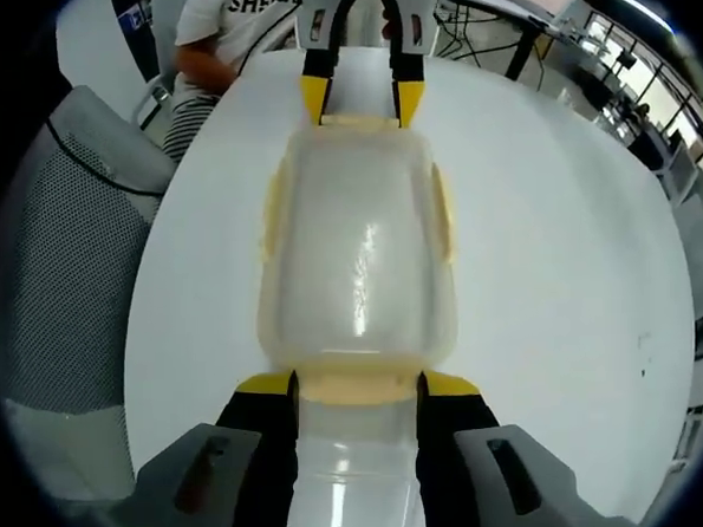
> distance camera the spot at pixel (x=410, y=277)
6.3in or so.
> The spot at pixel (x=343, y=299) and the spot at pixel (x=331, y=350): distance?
Close to 1.2in.
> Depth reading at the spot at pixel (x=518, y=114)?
It's about 9.8in away.
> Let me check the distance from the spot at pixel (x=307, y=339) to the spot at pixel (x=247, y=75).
They're about 14.8in apart.
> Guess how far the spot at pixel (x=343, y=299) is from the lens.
About 6.0in from the camera.
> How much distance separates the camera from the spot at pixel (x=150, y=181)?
Roughly 7.5in from the viewpoint.
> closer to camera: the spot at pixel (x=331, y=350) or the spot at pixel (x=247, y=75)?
The spot at pixel (x=331, y=350), by the look of it.
